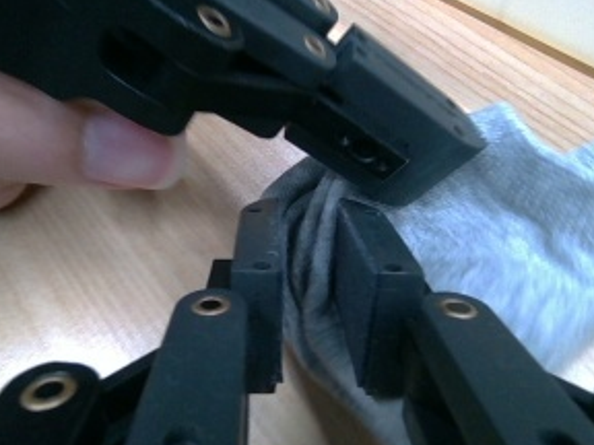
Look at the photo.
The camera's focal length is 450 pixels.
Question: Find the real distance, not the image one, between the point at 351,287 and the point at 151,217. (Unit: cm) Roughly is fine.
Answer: 8 centimetres.

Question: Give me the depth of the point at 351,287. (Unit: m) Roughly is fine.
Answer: 0.08 metres.

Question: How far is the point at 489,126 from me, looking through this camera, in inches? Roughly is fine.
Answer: 4 inches.

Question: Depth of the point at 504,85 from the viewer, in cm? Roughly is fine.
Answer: 16 centimetres.

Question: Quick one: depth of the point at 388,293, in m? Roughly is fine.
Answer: 0.07 metres.

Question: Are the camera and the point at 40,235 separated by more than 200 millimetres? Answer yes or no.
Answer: No.

